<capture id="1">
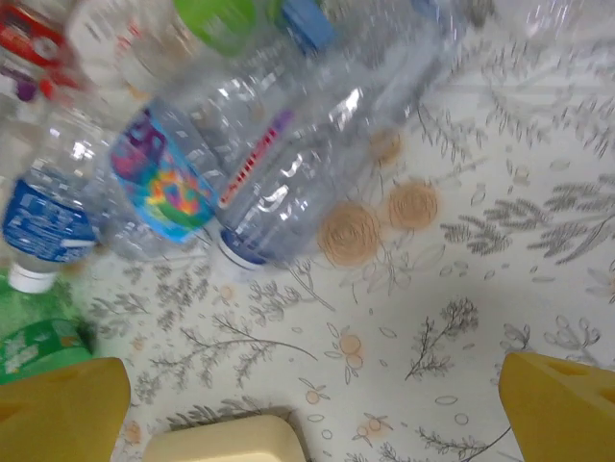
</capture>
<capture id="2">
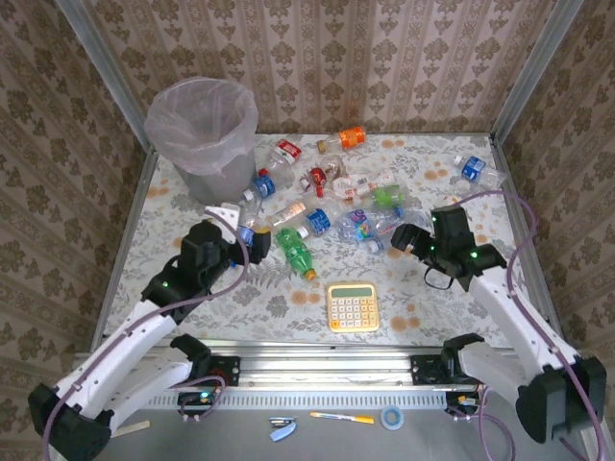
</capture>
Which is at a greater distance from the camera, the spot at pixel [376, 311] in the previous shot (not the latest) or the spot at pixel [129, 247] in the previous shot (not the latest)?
Looks like the spot at pixel [129, 247] in the previous shot (not the latest).
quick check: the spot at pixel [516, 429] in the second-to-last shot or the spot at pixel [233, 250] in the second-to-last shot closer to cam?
The spot at pixel [516, 429] in the second-to-last shot, it seems.
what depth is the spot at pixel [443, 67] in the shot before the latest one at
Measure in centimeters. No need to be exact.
Roughly 21 cm from the viewpoint.
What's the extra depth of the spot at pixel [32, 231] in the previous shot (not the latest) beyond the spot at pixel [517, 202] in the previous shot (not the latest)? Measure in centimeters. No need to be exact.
Just about 8 cm.
